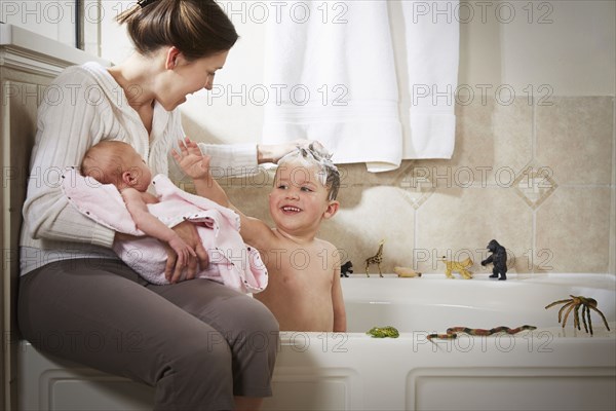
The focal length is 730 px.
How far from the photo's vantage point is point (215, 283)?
1410 millimetres

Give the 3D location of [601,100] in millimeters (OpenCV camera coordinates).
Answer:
(874, -314, 2170)

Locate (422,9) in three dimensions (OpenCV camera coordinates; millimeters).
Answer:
(326, -558, 2074)

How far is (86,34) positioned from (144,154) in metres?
0.80

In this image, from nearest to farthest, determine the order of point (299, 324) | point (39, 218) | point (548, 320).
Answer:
1. point (39, 218)
2. point (299, 324)
3. point (548, 320)

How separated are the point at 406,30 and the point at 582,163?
2.19ft

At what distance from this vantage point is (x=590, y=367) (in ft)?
4.40

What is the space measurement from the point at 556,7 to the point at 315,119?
2.61 feet

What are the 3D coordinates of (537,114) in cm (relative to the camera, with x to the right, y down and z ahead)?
(69, -27, 217)

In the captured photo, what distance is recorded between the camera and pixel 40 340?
1.31 m

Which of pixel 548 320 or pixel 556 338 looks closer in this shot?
pixel 556 338

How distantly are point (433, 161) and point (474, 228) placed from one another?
0.79 feet

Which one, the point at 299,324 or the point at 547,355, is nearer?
the point at 547,355

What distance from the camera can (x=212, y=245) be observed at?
1409 millimetres

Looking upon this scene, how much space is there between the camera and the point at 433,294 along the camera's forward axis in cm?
206

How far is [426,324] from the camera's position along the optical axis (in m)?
2.02

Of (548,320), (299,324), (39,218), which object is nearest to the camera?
(39,218)

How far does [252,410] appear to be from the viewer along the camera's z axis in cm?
124

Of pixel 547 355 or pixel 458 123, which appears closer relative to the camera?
pixel 547 355

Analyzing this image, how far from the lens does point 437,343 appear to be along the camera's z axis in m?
1.33

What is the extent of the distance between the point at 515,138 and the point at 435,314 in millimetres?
597

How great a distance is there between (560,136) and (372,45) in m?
0.64

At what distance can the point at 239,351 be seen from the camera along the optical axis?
1.24 m
